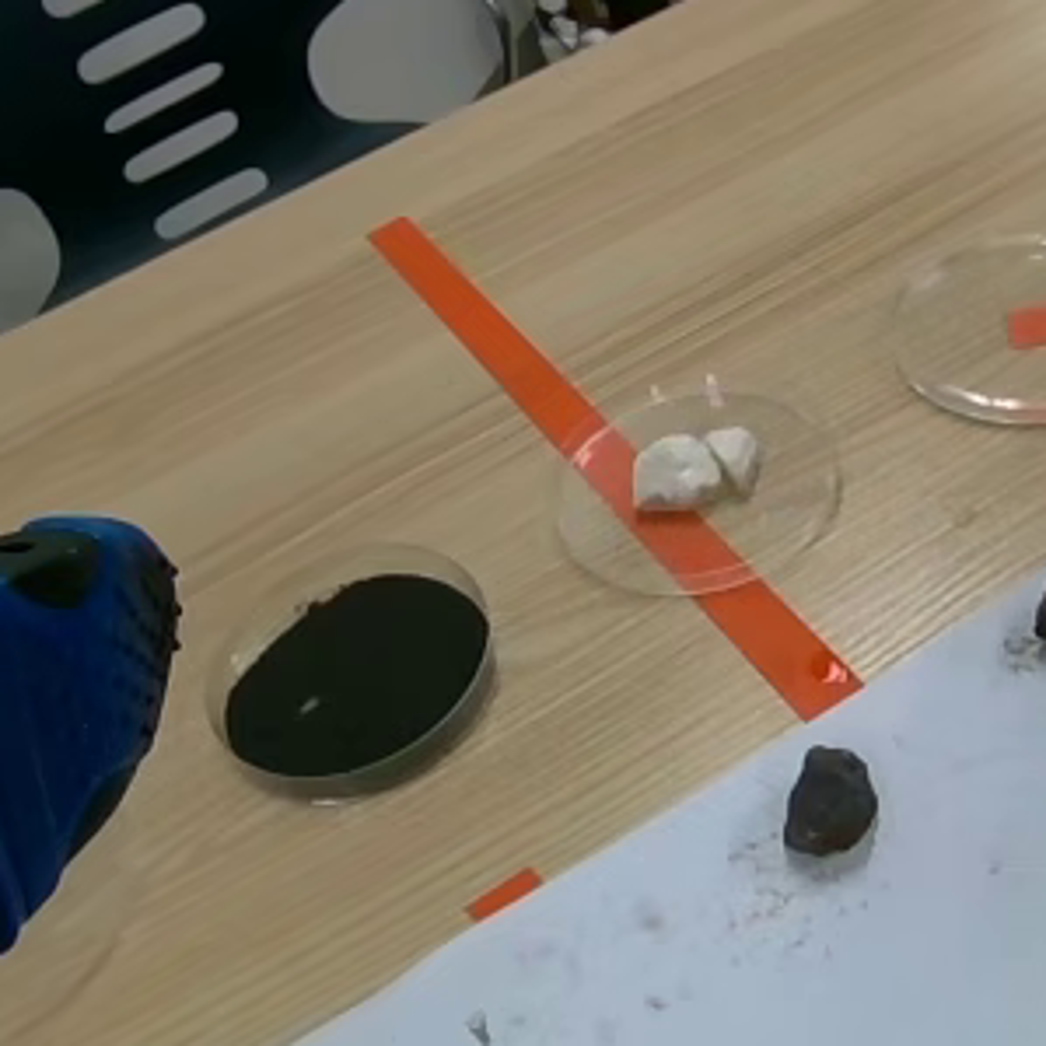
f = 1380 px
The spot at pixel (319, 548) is 0 cm above the table.
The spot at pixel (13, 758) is 23 cm above the table.
